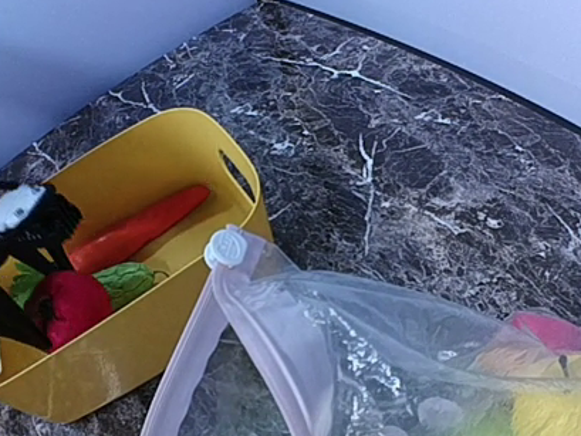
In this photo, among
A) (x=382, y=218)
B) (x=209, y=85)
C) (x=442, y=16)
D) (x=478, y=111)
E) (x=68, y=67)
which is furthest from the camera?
(x=68, y=67)

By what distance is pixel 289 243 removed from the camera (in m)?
0.48

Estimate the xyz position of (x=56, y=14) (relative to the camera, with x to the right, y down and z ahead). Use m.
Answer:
(-0.399, -0.346, 0.715)

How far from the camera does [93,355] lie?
34.5 cm

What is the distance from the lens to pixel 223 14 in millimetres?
909

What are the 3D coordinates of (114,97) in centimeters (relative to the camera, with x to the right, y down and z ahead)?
(-30.2, -20.7, 78.1)

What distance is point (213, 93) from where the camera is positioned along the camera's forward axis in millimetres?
699

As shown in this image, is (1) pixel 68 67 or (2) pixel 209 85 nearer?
(2) pixel 209 85

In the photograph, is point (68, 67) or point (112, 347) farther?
point (68, 67)

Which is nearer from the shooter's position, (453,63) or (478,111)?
(478,111)

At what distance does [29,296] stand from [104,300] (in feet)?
0.29

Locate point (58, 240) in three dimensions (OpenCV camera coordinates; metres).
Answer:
(-0.160, 0.015, 0.311)

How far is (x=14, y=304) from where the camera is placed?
0.34 metres

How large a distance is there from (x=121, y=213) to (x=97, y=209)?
29 millimetres

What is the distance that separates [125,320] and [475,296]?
0.28 metres

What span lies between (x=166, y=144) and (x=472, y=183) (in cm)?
31.8

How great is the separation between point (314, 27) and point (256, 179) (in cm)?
48.1

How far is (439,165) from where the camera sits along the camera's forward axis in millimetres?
498

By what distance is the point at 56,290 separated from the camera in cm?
37.3

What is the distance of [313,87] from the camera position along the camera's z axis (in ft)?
2.11

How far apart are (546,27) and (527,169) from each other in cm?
16.8

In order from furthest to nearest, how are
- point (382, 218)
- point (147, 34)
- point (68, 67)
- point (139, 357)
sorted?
point (147, 34)
point (68, 67)
point (382, 218)
point (139, 357)

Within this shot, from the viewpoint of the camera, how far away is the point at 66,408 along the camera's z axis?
0.37 m
